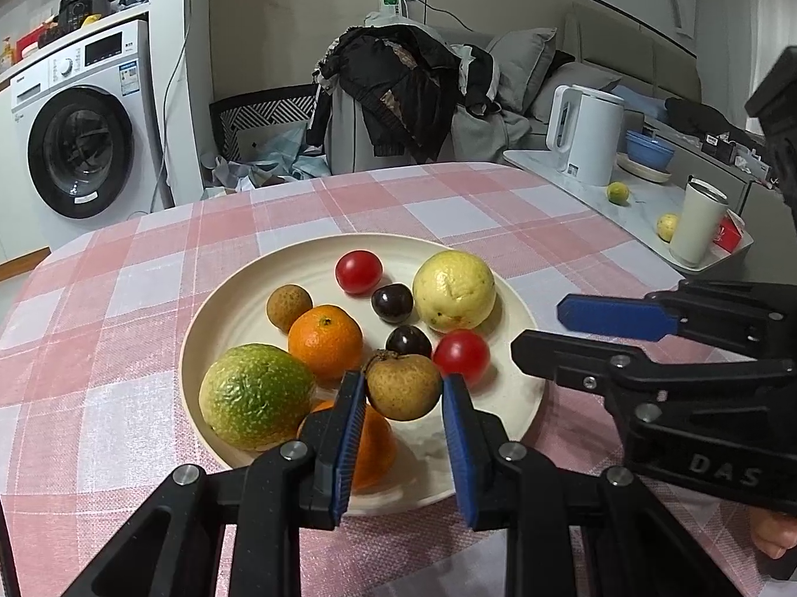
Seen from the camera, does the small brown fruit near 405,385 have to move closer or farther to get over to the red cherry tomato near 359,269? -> farther
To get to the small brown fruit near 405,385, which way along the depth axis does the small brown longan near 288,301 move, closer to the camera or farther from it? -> closer
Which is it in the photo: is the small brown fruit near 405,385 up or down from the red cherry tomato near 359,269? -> down
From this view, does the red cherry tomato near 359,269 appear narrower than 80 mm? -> yes
